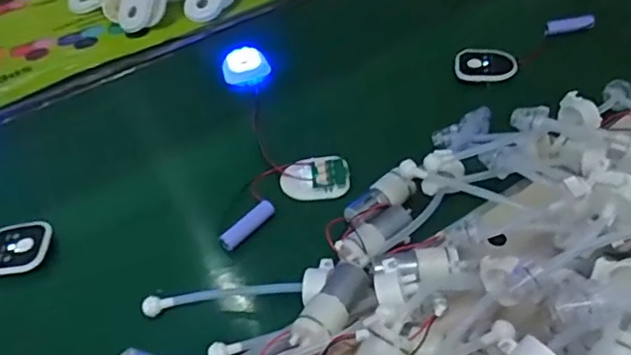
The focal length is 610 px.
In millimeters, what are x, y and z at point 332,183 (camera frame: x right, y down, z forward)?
(14, 5, 510)

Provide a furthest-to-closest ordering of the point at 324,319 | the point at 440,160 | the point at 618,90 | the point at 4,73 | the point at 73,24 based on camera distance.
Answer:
the point at 73,24 → the point at 4,73 → the point at 618,90 → the point at 440,160 → the point at 324,319

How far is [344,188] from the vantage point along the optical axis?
512 mm

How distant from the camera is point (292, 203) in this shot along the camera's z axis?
1.658 feet

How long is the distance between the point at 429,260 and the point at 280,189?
158 mm

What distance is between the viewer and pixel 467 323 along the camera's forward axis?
0.378 meters

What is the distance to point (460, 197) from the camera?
1.475 ft

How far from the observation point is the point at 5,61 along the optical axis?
0.708 meters

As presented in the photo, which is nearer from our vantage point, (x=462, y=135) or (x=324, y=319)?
(x=324, y=319)

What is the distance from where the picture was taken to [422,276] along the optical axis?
406 mm

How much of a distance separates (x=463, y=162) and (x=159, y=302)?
254mm

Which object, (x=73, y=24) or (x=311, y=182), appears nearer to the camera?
(x=311, y=182)

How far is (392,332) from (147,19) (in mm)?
530

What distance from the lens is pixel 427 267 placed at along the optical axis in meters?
0.408

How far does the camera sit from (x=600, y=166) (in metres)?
0.410

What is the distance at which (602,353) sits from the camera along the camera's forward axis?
301 millimetres

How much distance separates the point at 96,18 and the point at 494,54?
0.487 m

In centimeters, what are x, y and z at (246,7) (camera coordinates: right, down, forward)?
(-8.7, -21.6, 77.0)

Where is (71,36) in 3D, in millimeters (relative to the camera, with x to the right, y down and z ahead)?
(-299, -173, 742)

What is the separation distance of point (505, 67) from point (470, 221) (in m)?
0.263

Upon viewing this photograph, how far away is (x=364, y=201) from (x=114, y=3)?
469 mm

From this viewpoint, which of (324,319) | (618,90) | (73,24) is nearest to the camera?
(324,319)
